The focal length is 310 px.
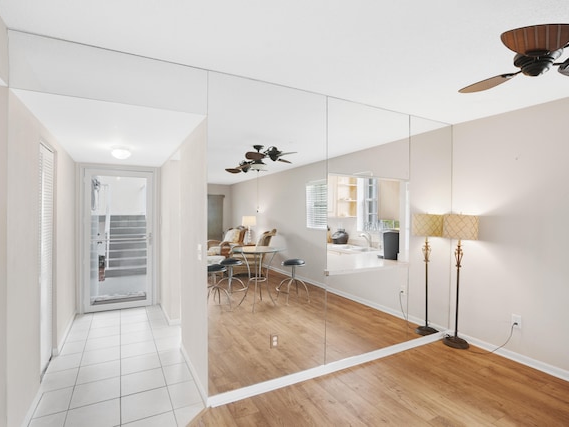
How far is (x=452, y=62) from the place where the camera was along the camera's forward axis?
2189 mm

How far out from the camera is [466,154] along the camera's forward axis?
356 centimetres

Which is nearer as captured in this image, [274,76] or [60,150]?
[274,76]

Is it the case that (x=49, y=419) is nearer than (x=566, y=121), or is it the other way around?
(x=49, y=419)

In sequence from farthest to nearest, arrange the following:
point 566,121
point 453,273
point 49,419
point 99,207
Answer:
point 99,207 > point 453,273 > point 566,121 > point 49,419

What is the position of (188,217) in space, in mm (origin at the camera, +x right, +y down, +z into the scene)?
(-893, 36, 2882)

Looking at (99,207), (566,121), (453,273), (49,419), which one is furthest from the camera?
(99,207)

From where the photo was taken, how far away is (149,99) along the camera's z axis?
2.15 metres

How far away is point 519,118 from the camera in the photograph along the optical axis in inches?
122

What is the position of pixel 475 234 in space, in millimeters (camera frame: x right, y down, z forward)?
(1960, 215, 3221)

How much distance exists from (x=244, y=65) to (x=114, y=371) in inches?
113

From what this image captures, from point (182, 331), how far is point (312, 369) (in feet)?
4.64

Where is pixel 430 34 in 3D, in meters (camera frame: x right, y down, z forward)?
(0.87, -1.06, 1.86)

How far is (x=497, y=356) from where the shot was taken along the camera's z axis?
3.19m

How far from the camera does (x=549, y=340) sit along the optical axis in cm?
287

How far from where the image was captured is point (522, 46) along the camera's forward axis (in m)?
1.40

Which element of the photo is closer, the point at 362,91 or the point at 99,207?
the point at 362,91

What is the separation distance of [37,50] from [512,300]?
4.38 metres

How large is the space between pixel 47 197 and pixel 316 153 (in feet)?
8.29

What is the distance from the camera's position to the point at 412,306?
3486 millimetres

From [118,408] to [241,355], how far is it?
38.0 inches

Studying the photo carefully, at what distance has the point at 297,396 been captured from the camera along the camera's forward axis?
2.46m

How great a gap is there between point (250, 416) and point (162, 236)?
118 inches
